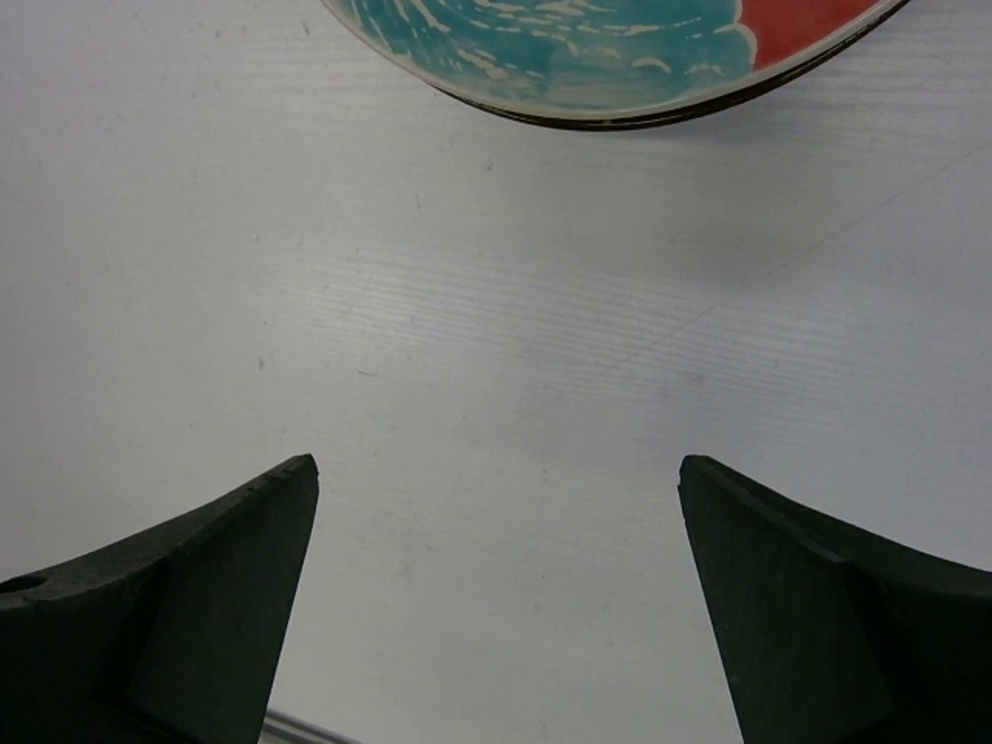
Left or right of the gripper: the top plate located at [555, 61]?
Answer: right
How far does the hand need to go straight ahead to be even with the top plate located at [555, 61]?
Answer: 3.6 in
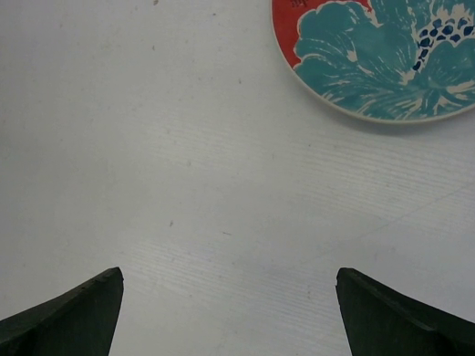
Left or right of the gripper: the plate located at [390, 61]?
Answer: right
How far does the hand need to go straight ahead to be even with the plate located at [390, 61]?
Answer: 7.6 in
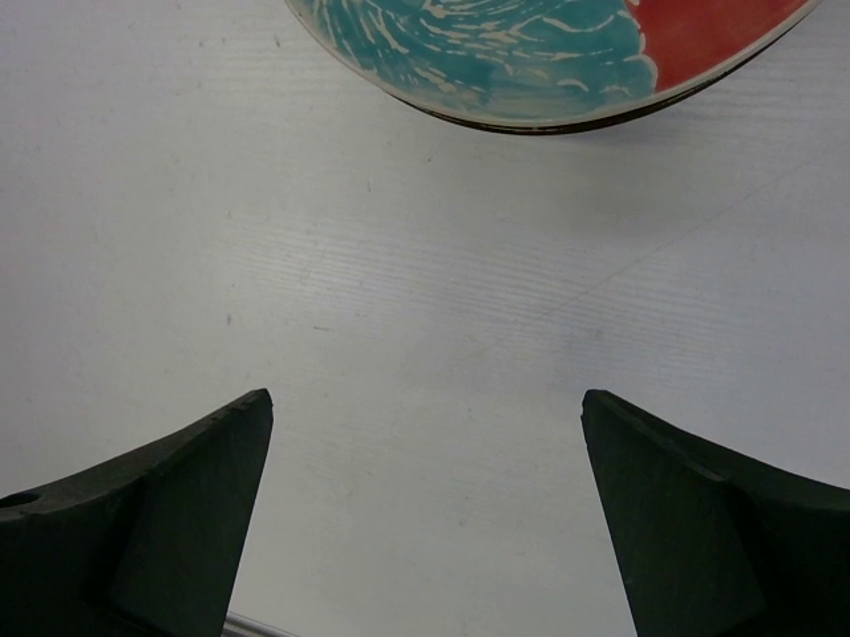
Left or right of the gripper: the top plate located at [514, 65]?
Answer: right
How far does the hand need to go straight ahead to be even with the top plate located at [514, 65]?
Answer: 3.9 in
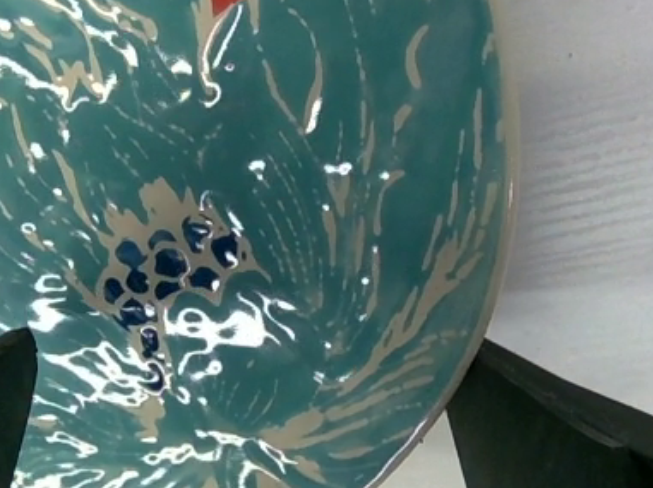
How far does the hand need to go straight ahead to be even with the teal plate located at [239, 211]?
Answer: 0.6 in
